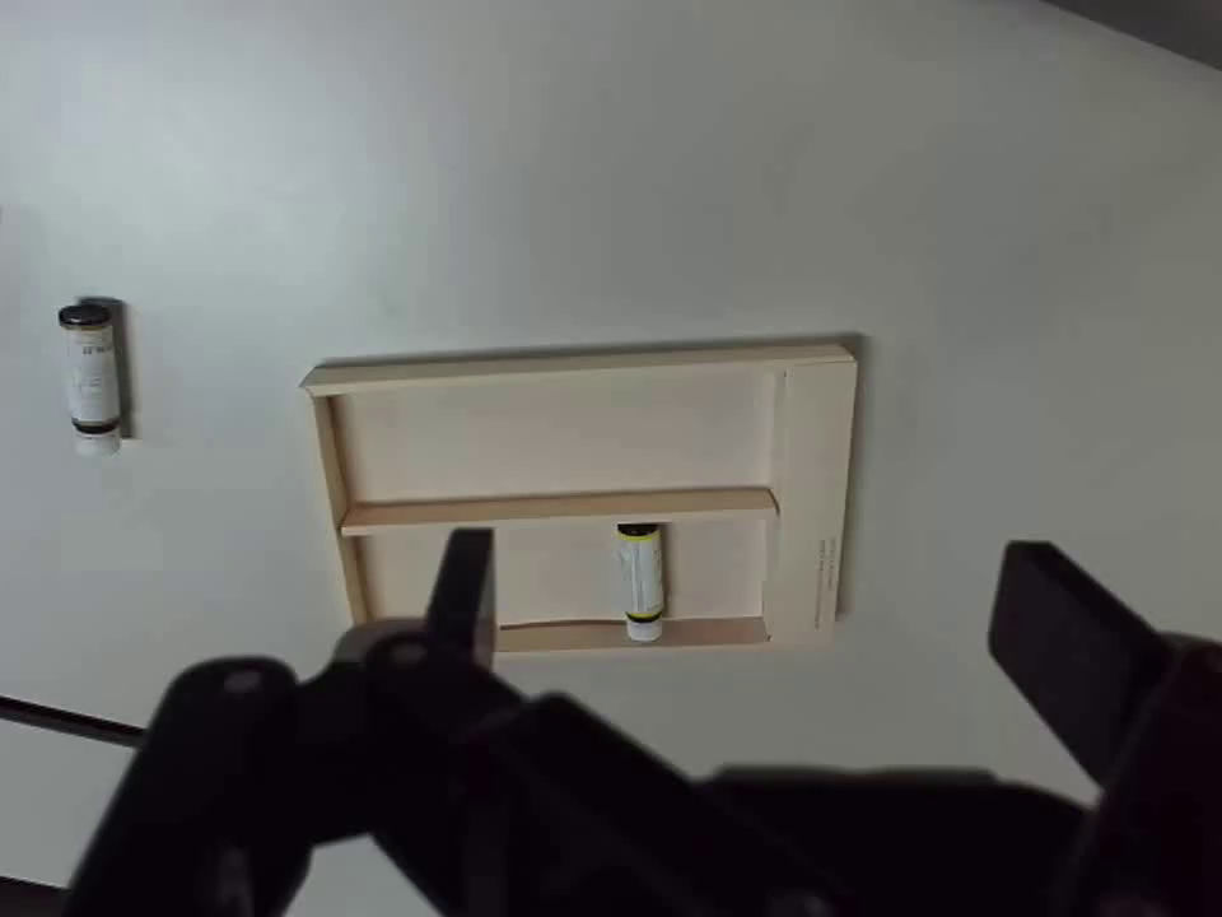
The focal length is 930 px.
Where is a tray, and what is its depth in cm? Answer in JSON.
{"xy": [816, 498], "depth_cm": 50.9}
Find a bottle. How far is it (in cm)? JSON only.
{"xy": [642, 577], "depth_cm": 53.2}
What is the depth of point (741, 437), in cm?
51.5
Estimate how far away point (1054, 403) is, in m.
0.51
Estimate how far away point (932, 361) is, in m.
0.49
